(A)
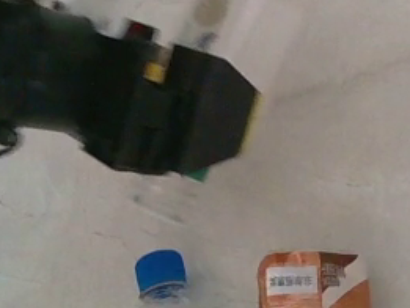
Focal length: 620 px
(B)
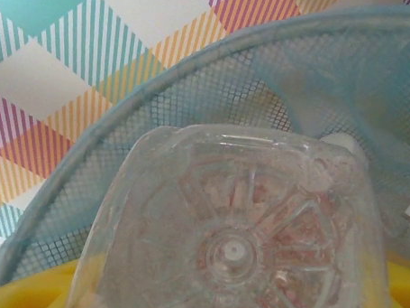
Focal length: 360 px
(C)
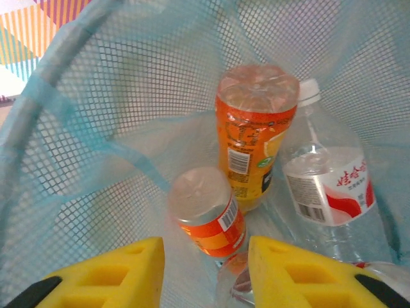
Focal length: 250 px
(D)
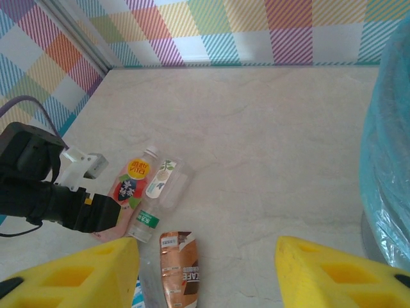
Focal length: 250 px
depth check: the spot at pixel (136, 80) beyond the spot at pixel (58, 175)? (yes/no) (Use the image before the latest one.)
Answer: yes
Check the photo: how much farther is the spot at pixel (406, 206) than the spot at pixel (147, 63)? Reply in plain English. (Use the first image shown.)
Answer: Around 8.6 centimetres, I think.
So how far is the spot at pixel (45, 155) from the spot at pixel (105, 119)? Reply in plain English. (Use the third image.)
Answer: Around 3.5 centimetres.
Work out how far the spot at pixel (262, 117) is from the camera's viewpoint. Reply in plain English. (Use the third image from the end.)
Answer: 20.0 centimetres from the camera.
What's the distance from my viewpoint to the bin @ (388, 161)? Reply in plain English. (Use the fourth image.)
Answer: The bin @ (388, 161) sits about 14.1 centimetres away.
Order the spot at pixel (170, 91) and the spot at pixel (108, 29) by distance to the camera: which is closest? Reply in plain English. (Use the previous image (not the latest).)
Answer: Should be the spot at pixel (108, 29).
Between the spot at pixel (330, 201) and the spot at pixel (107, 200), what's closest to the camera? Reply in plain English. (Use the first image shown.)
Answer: The spot at pixel (330, 201) sits closer.
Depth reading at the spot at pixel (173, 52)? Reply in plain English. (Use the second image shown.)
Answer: About 42.6 centimetres from the camera.
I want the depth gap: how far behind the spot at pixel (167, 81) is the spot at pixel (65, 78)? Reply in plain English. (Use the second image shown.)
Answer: Estimated 24.2 centimetres.
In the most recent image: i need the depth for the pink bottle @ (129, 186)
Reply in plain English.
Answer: About 47.6 centimetres from the camera.
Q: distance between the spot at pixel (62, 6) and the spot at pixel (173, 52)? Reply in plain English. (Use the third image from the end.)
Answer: Just about 13.1 centimetres.
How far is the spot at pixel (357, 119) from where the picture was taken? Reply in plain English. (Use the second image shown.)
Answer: The spot at pixel (357, 119) sits about 18.4 centimetres away.
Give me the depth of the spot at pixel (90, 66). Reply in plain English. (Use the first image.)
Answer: 28.3 centimetres.
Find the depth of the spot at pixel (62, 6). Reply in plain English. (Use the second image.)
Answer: Depth: 35.4 centimetres.
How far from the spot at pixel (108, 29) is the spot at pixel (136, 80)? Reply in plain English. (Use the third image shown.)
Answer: 3.0 centimetres
